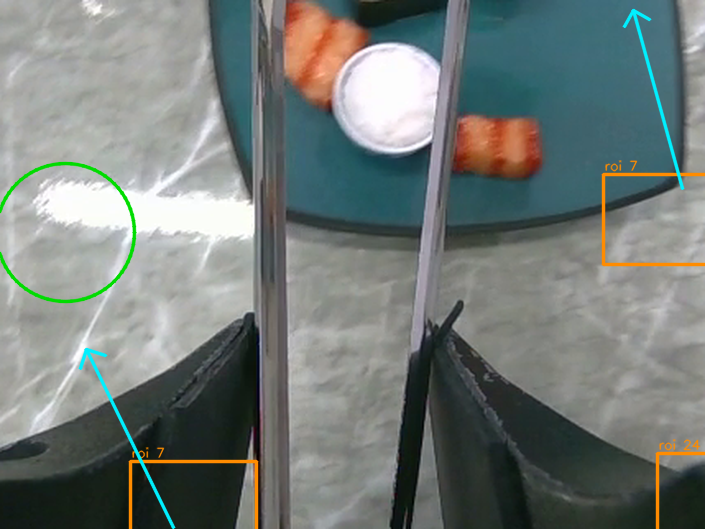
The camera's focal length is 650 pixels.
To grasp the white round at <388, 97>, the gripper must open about 4 centimeters.
